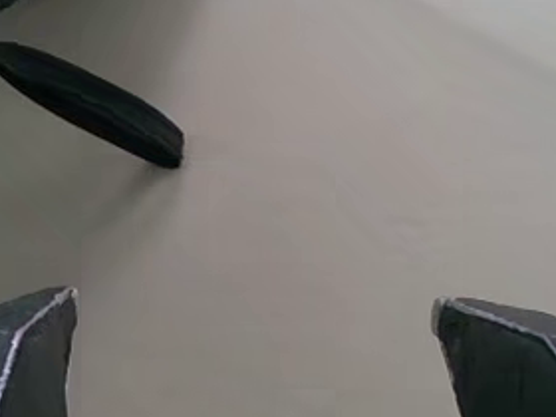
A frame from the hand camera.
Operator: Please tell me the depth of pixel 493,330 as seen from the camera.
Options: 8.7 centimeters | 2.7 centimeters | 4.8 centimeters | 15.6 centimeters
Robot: 8.7 centimeters
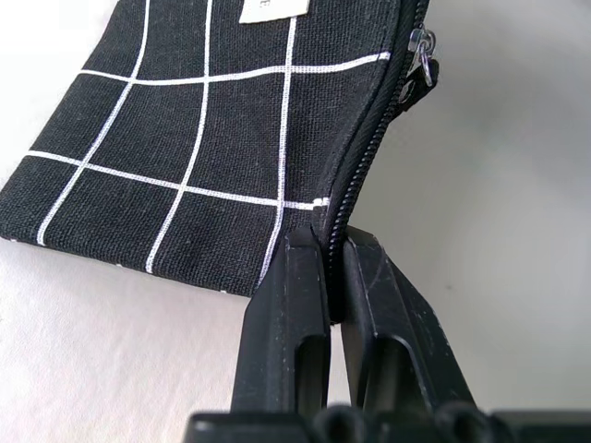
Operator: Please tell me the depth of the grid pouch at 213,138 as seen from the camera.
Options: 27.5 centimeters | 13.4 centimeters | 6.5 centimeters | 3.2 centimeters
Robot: 13.4 centimeters
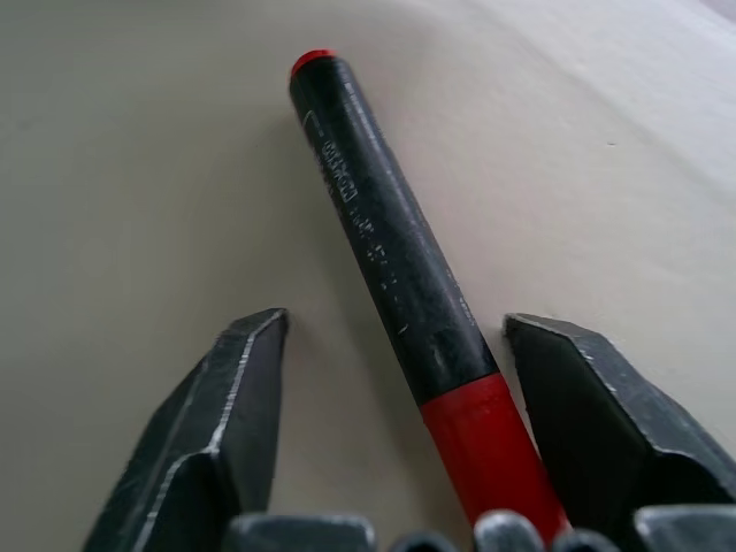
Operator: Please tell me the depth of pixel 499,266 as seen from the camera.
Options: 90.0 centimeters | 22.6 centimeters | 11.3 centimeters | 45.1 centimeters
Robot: 11.3 centimeters
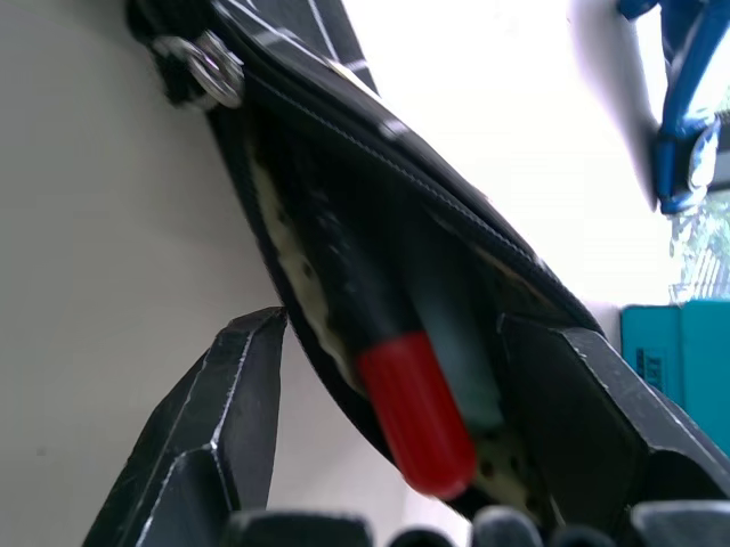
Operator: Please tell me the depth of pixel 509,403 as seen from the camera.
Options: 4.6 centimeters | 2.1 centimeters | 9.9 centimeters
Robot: 9.9 centimeters
